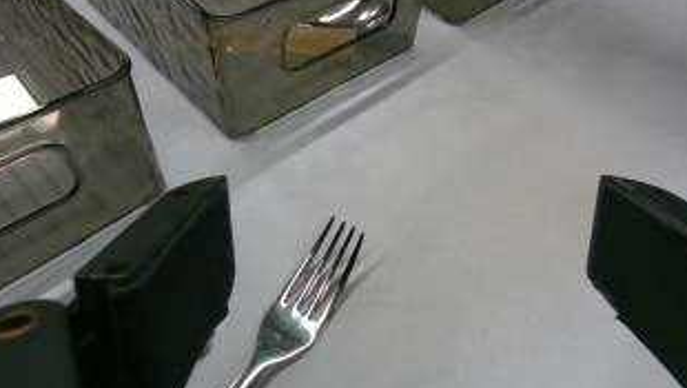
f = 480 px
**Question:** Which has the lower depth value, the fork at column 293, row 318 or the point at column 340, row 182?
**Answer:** The fork at column 293, row 318 is in front.

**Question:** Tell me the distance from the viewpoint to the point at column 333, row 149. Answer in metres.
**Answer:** The camera is 0.267 metres from the point at column 333, row 149.

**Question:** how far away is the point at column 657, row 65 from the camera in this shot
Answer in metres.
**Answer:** Roughly 0.337 metres from the viewpoint.

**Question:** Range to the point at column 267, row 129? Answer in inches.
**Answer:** About 10.7 inches from the camera.

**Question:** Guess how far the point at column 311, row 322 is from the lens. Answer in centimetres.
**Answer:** 20.5 centimetres, roughly.

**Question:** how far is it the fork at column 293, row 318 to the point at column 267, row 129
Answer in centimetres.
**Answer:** Roughly 11.2 centimetres in a straight line.

